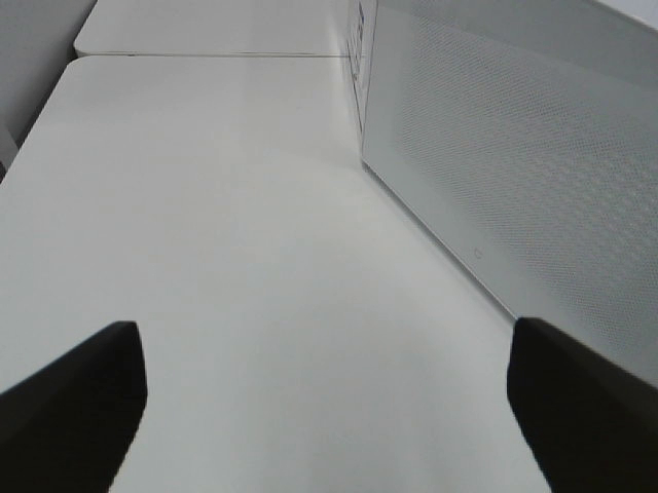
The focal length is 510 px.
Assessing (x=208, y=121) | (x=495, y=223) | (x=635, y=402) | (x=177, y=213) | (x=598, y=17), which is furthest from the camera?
(x=208, y=121)

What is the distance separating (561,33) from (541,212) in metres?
0.114

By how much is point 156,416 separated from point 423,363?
0.641 feet

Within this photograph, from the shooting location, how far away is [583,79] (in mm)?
282

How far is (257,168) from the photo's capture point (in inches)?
21.15

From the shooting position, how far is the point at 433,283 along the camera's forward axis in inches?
17.19

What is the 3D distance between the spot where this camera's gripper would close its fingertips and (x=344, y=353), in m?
0.278

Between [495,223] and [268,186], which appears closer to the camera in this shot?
[495,223]

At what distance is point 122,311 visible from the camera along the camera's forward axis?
414mm

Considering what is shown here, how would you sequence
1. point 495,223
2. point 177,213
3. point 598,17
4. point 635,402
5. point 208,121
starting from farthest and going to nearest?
point 208,121
point 177,213
point 495,223
point 598,17
point 635,402

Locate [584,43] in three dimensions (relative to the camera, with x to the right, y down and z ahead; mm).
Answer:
(138, -97, 274)

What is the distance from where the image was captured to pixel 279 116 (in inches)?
23.67

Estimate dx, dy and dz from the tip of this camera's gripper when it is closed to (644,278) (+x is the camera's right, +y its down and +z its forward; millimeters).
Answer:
(180, -1, 169)

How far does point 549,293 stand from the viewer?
0.361 m

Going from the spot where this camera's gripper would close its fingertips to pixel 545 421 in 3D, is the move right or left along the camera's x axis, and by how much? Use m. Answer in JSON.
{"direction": "right", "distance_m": 0.045}

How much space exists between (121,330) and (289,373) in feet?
0.930

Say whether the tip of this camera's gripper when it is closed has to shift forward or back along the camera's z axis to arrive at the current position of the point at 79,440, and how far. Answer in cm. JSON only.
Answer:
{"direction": "back", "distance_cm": 2.9}

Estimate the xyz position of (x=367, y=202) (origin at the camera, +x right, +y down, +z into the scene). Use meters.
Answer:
(0.040, -0.021, 0.504)

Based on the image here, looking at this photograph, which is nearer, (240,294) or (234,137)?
(240,294)

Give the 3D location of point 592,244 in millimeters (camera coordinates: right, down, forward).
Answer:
(163, 13, 314)

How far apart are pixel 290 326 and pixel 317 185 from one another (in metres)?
0.168

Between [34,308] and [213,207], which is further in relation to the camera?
[213,207]

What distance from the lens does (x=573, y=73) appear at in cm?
28.7

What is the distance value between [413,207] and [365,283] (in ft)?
0.315

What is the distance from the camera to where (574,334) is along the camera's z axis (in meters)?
0.354

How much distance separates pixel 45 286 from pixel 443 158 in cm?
34.9

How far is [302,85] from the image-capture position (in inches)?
25.41
